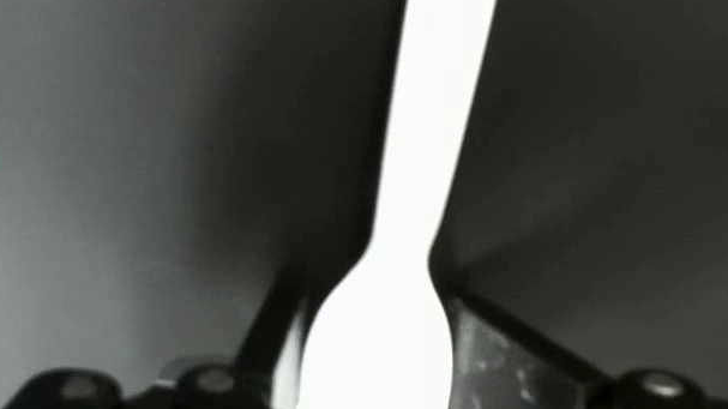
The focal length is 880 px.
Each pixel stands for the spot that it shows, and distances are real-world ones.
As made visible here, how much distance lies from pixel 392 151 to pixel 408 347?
0.124ft

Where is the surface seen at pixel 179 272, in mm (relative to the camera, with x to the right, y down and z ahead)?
(-35, 13, 164)

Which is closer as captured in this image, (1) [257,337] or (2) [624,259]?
(1) [257,337]

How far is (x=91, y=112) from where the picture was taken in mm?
151

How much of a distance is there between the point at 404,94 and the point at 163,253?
0.175ft

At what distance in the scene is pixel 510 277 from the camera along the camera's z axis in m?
0.17

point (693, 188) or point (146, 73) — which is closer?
point (146, 73)

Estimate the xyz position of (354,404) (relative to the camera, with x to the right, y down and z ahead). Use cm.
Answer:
(-0.2, 3.8, 16.8)

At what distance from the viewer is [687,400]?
125 millimetres

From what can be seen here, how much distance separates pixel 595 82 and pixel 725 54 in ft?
0.07

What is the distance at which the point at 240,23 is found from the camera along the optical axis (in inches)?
5.85

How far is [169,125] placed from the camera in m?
0.15

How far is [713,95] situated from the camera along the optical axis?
16.3cm

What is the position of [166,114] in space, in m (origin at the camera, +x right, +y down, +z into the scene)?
(-0.035, -0.016, 0.153)

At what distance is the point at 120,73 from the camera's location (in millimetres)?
149

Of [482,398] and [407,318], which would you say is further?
[407,318]

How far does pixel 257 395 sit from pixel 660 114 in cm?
8.9

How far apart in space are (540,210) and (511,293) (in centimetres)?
1.7

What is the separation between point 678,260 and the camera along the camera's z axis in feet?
0.57

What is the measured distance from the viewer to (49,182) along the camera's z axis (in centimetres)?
15.5
